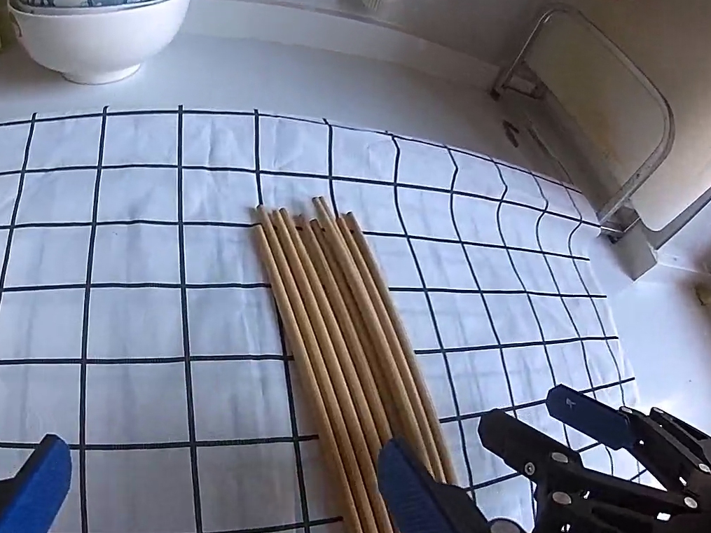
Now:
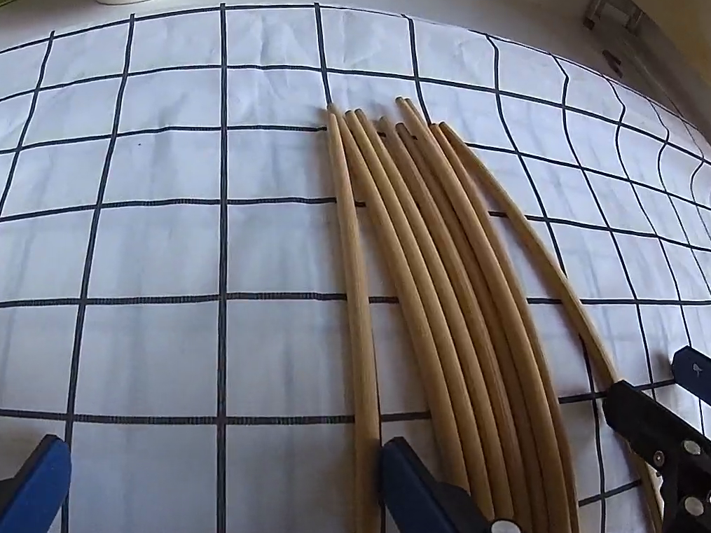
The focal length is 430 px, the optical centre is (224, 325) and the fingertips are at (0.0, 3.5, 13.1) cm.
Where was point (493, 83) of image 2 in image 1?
[392, 178]
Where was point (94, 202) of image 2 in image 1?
[83, 282]
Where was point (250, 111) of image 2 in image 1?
[200, 208]
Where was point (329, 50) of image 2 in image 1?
[263, 153]
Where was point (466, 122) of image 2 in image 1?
[368, 214]
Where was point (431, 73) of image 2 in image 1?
[342, 172]
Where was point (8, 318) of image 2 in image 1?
[22, 373]
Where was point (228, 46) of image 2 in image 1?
[183, 148]
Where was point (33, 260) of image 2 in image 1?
[37, 327]
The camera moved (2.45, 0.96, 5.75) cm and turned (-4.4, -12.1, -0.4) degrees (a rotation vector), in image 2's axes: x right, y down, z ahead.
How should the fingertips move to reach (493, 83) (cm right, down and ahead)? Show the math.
Match in image 1: (392, 178)
Lens distortion: too large to triangulate
Estimated depth ≈ 16.4 cm
Right of the camera ≈ 13.9 cm
Down from the camera ≈ -12.5 cm
From the fingertips = (right, down, depth) − fingertips = (13.9, -12.5, 16.4) − (0.0, 3.5, 13.1) = (13.9, -16.0, 3.3) cm
Between the fingers? no
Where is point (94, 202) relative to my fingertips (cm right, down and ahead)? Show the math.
Match in image 1: (83, 282)
Lens distortion: small
With the camera's turn undone = (83, 282) rotated by (4.4, 12.1, 0.4) degrees = (178, 250)
Disparity in x = 178 − 94 = 84 px
Pixels from centre = 178 − 224 = -46 px
Depth = (focal length × move right − pixels from centre × move ahead) / disparity = (430 × 2.45 − (-46) × 5.75) / 84 = (1053.5 − (-264.5)) / 84 = 1318 / 84 = 15.7 cm
Right of the camera ≈ -5.1 cm
Down from the camera ≈ -4.8 cm
From the fingertips = (right, down, depth) − fingertips = (-5.1, -4.8, 15.7) − (0.0, 3.5, 13.1) = (-5.1, -8.3, 2.6) cm
Between the fingers? no
